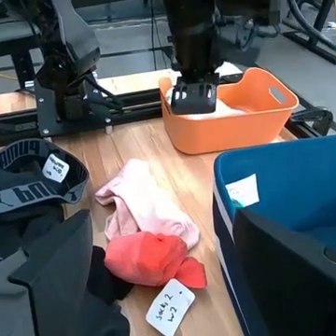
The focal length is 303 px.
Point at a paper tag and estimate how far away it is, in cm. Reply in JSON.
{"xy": [170, 306], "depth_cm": 30.8}
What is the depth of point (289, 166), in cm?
32.8
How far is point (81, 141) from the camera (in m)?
0.54
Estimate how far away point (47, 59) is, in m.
0.46
